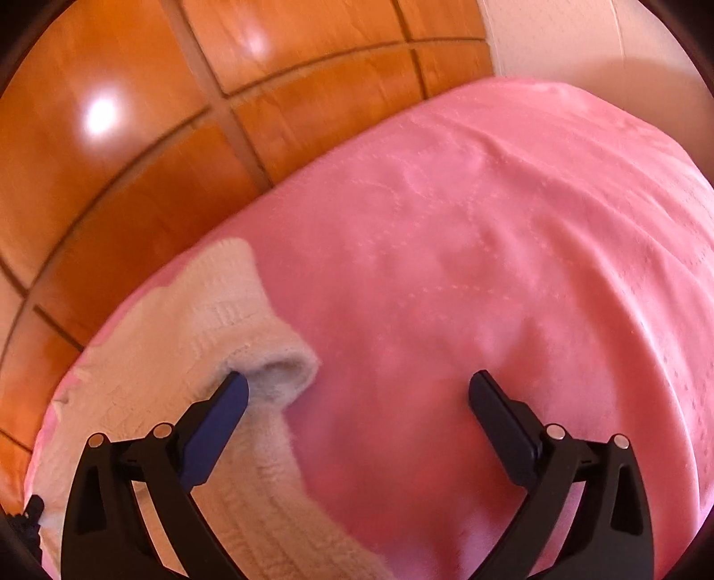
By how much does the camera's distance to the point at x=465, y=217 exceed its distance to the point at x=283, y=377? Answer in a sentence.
From the viewpoint, the point at x=465, y=217 is farther than the point at x=283, y=377 by approximately 26 millimeters.
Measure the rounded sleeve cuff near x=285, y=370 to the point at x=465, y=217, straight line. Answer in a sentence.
A string stretched from the rounded sleeve cuff near x=285, y=370 to the point at x=465, y=217 would measure 123 millimeters.
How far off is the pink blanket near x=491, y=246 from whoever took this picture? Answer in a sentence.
From the viewpoint of this photo, the pink blanket near x=491, y=246 is 120 millimeters away.
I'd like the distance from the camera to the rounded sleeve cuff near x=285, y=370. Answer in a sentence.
Relative to the camera, the rounded sleeve cuff near x=285, y=370 sits at a depth of 114 millimeters.
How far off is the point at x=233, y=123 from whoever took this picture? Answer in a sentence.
As far as I can tell, the point at x=233, y=123 is 292 millimeters from the camera.
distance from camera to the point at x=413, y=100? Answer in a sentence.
From where the picture was taken, the point at x=413, y=100 is about 439 millimeters away.
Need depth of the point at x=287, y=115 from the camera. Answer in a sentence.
The point at x=287, y=115 has a depth from the camera of 333 millimeters.
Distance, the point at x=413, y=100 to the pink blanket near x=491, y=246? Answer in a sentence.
As the crow flies, the point at x=413, y=100 to the pink blanket near x=491, y=246 is 502 millimeters.
